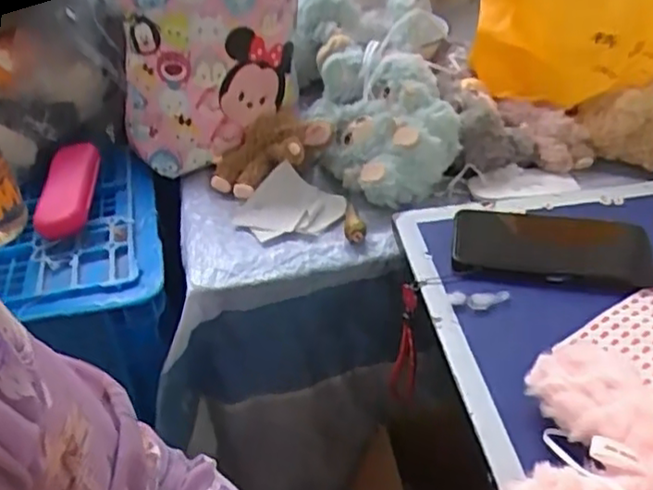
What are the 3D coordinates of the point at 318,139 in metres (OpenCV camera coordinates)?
(-0.008, -0.111, 0.707)

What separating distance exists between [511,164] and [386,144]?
0.136m

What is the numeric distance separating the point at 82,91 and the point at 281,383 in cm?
39.3

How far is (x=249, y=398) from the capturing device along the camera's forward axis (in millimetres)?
708

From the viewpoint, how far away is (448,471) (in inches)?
29.35

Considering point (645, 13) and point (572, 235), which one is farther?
point (645, 13)

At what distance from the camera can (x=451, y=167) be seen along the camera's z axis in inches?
27.27

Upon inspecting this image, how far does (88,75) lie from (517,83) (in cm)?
48.4

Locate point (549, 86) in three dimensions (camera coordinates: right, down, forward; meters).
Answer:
(0.250, -0.177, 0.757)

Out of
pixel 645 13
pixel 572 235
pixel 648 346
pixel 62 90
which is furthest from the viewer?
pixel 62 90

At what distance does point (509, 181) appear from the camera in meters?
0.694

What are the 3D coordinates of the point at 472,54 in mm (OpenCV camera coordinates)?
(166, -217, 769)

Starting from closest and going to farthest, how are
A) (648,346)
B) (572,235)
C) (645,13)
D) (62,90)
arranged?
(648,346), (572,235), (645,13), (62,90)

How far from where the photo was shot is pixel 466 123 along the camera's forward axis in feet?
2.212

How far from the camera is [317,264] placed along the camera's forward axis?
0.624 m

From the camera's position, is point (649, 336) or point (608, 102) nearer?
point (649, 336)

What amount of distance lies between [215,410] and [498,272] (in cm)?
33.5

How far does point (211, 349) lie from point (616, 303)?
0.370 meters

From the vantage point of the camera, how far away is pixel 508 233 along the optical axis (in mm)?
592

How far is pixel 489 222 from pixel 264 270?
0.207 metres

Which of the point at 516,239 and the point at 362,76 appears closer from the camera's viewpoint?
the point at 516,239

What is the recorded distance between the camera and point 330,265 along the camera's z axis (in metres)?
0.622

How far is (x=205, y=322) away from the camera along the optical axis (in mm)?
631
